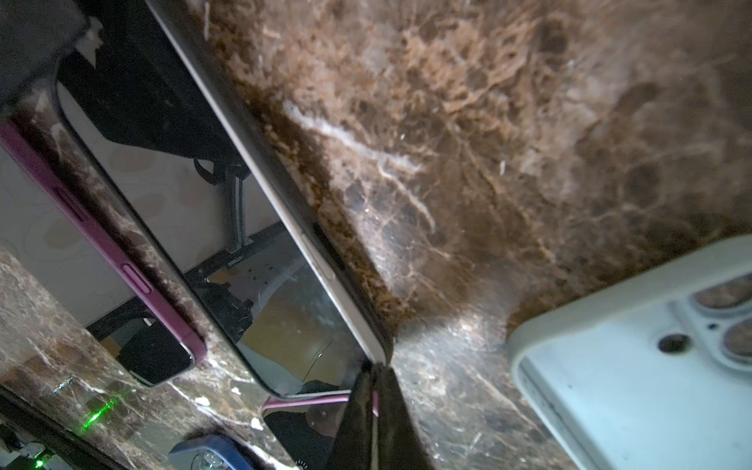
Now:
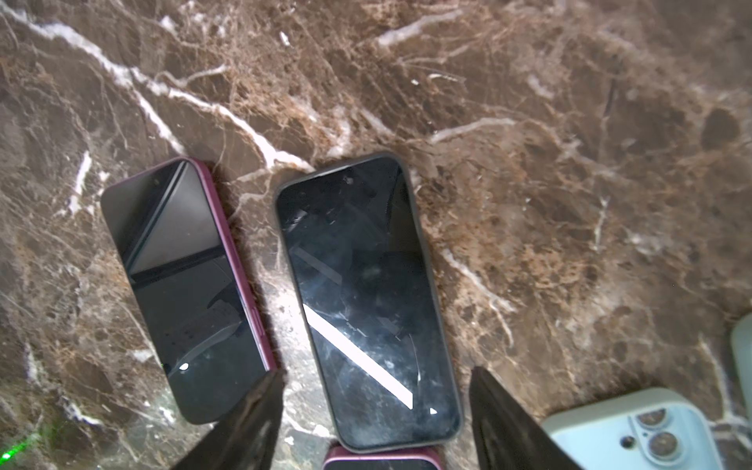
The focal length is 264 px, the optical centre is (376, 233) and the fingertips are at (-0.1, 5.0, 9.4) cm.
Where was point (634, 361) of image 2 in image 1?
[679, 196]
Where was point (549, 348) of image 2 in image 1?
[497, 217]
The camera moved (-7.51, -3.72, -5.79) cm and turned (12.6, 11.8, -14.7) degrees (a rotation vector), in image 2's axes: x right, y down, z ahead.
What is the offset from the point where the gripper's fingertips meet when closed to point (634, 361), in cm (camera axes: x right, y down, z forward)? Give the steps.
Same point in image 1: (679, 196)
Lens distortion: small
Corrected for the turn = (679, 196) rotated by (-12.6, -11.8, 14.7) degrees = (574, 315)
Parallax in x = 574 - 634 = -60 px
Pixels from centre = 574 - 376 = 198 px
Depth = (focal length × move right - pixels from centre × move ahead) / parallax = (264 × (-7.51) - 198 × (-5.79)) / (-60) = (-1982.64 - (-1146.42)) / (-60) = -836.22 / (-60) = 13.9 cm
Right of the camera ≈ 13.7 cm
Down from the camera ≈ 6.3 cm
Offset = (right, down, depth) - fingertips = (13.7, 6.3, 13.9) - (-0.1, 5.0, 9.4) = (13.8, 1.3, 4.5) cm
Would the fingertips close on that exact spot? no
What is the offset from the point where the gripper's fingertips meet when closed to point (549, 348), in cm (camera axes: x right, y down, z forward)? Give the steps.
Same point in image 1: (497, 217)
Lens distortion: small
Corrected for the turn = (497, 217) rotated by (-12.6, -11.8, 14.7) degrees = (431, 297)
Parallax in x = 431 - 549 = -118 px
Pixels from centre = 431 - 376 = 55 px
Depth = (focal length × move right - pixels from centre × move ahead) / parallax = (264 × (-7.51) - 55 × (-5.79)) / (-118) = (-1982.64 - (-318.45)) / (-118) = -1664.19 / (-118) = 14.1 cm
Right of the camera ≈ 9.3 cm
Down from the camera ≈ 5.8 cm
Offset = (right, down, depth) - fingertips = (9.3, 5.8, 14.1) - (-0.1, 5.0, 9.4) = (9.4, 0.8, 4.7) cm
Would the fingertips close on that exact spot? no
